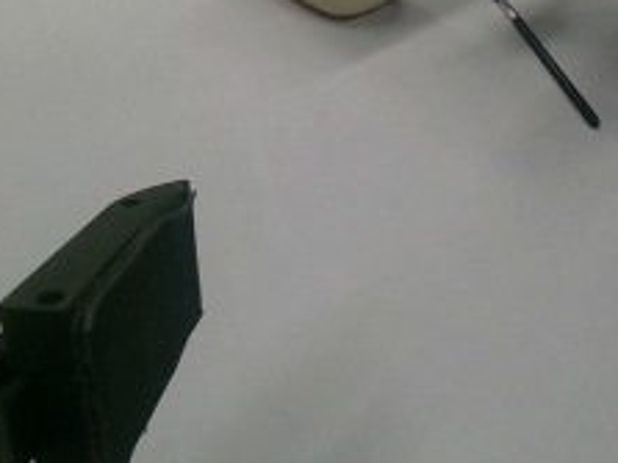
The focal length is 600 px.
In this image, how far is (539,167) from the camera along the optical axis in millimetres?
280

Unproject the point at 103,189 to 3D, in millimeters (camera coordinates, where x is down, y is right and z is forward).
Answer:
(-16, -75, 230)

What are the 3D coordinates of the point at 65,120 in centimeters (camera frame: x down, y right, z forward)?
(-4.6, -9.9, 25.3)

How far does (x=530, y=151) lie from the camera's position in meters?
0.288

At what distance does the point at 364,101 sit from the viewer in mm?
296

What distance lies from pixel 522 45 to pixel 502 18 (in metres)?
0.035

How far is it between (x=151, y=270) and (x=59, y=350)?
19 millimetres

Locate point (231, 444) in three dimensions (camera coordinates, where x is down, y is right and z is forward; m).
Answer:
(0.059, -0.021, 0.172)

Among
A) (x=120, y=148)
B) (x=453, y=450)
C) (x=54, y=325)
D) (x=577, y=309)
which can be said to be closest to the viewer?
(x=54, y=325)

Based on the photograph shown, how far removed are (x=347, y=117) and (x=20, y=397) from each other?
0.231 meters

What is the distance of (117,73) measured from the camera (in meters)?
0.282

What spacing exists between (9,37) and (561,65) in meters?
0.302

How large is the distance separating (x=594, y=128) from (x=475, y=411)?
0.642 feet

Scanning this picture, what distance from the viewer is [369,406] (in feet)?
0.606

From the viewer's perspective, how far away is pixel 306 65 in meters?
0.310

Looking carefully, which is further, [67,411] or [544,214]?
[544,214]

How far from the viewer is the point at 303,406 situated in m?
0.182

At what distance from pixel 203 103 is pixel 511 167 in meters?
0.146

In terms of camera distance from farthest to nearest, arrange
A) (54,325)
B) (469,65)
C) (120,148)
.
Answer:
(469,65) → (120,148) → (54,325)

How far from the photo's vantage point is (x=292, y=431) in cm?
17.6

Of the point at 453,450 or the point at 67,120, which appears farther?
the point at 67,120

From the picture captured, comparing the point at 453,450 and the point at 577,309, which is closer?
the point at 453,450

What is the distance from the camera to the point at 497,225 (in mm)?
247
